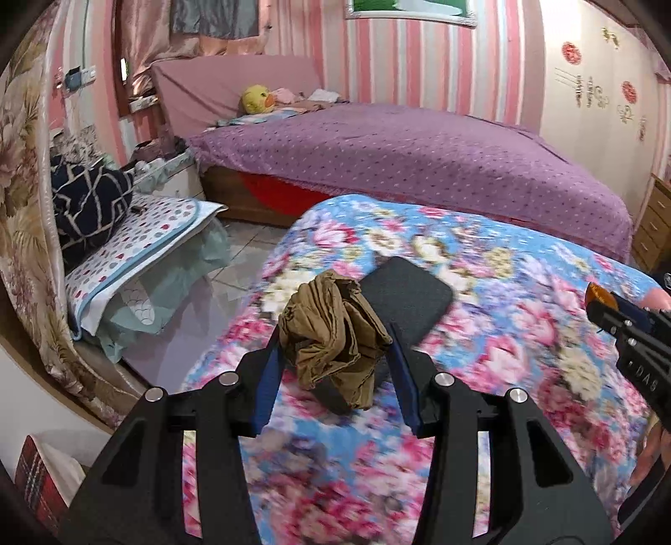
Input: In this image, is the spot at (226, 378) over 3 centimetres away from the camera?
Output: yes
Input: What distance separates the spot at (317, 61) from the camera? Round it. Spell it out.
Output: two hundred twenty centimetres
Input: Camera-to-spot at (490, 129) range? Round it. Spell it out.
Output: one hundred twenty-one centimetres
